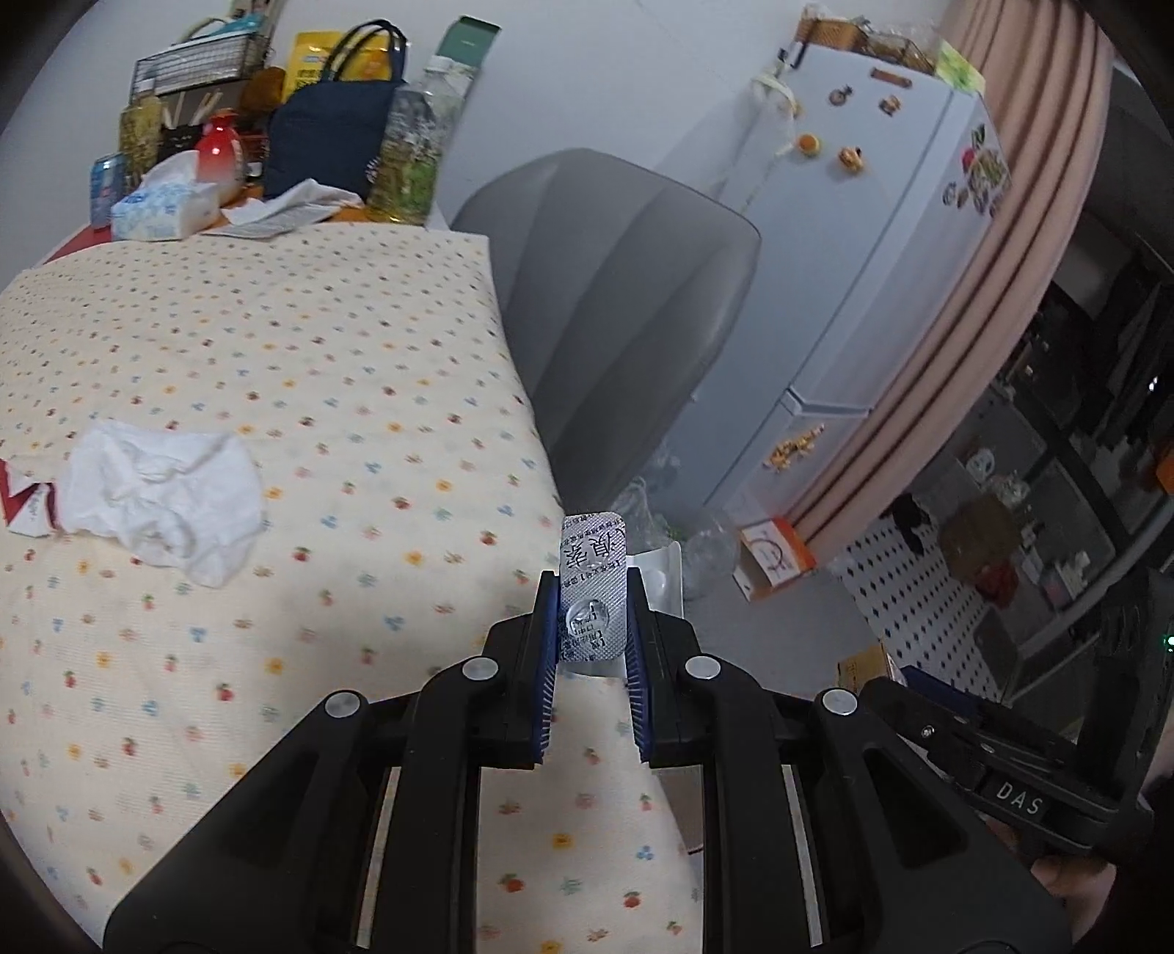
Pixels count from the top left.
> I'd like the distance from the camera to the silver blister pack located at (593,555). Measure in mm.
119
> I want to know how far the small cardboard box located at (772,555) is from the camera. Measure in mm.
1264
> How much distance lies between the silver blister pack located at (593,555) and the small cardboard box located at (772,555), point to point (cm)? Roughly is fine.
129
